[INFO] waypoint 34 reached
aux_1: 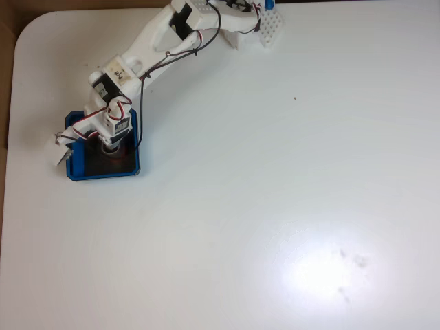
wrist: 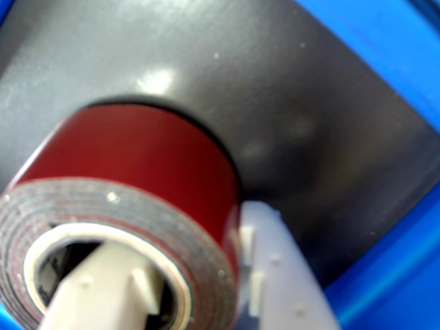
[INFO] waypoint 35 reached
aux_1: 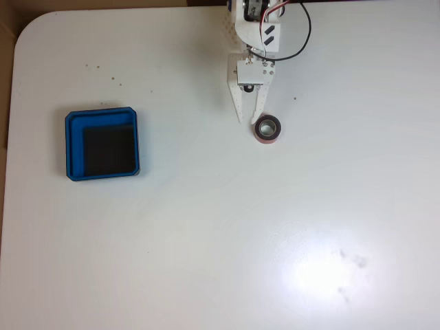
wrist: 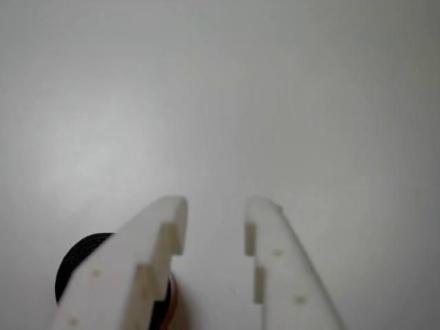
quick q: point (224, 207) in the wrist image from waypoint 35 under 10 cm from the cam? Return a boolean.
false
